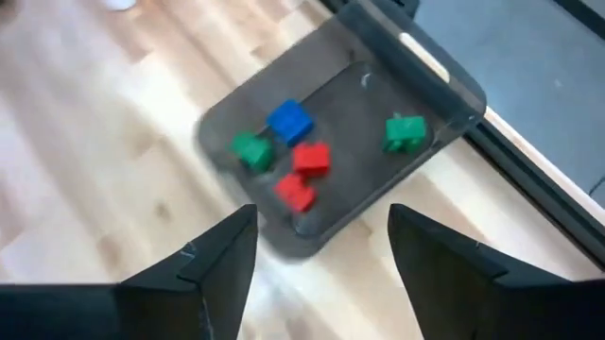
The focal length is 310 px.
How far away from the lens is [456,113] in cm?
24.9

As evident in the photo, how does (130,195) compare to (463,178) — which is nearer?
(463,178)

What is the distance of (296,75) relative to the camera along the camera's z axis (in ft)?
0.93

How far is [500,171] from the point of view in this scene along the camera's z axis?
11.36 inches

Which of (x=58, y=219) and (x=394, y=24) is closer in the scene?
(x=394, y=24)

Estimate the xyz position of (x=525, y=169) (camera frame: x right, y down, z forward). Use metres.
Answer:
(0.202, 0.000, 0.274)

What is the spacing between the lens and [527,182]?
0.27 meters

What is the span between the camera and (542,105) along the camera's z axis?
1124mm

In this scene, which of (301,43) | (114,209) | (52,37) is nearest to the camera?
(301,43)

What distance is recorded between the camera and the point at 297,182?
0.27 m

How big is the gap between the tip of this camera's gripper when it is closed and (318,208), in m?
0.19

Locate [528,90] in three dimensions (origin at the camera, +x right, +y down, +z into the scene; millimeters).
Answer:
(854, -296, 1141)

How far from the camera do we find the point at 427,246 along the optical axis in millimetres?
81

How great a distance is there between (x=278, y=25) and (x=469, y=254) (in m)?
0.34

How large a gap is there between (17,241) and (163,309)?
40.4cm

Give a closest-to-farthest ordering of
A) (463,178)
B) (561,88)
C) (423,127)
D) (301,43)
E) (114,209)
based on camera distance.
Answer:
(301,43) < (423,127) < (463,178) < (114,209) < (561,88)

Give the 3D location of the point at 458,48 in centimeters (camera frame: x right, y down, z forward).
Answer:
(62.0, -47.7, 120.7)

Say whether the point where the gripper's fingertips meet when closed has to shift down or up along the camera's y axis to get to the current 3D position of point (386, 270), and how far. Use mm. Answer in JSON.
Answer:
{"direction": "down", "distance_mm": 76}

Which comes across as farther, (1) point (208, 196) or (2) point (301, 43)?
(1) point (208, 196)

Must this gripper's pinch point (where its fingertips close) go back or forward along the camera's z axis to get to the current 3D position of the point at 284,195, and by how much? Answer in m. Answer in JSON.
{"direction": "forward", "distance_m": 0.162}

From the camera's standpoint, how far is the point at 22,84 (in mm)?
368

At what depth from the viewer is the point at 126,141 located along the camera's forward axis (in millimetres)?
338

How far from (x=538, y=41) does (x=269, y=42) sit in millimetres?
1323

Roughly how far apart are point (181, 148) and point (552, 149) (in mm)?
1277

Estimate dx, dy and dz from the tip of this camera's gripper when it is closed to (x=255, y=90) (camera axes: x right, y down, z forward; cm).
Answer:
(-4.9, -8.5, 15.1)

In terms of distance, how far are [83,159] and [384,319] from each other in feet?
1.17

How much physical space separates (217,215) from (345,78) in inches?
7.65
